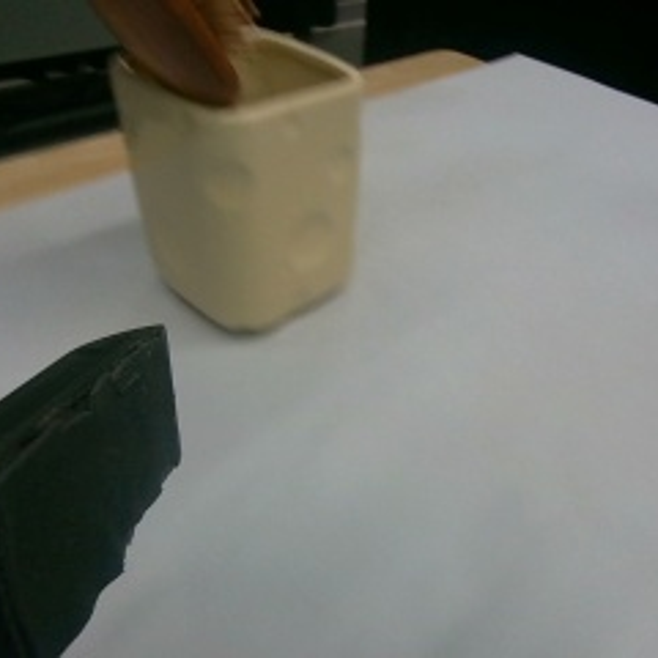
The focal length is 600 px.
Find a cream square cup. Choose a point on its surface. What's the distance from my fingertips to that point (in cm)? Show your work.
Where the fingertips would meet: at (468, 363), depth: about 11.2 cm
Cream square cup: at (245, 168), depth: about 22.1 cm
Ahead = object depth - fingertip depth = 22.1 - 11.2 = 10.9 cm
Right of the fingertips: about -7.3 cm
Down from the fingertips: about -6.6 cm
Total distance = sqrt(ahead^2 + right^2 + down^2) = sqrt(10.9^2 + (-7.3)^2 + (-6.6)^2) = 14.7 cm
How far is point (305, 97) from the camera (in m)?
0.228
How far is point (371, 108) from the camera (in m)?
0.505
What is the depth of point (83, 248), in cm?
32.0
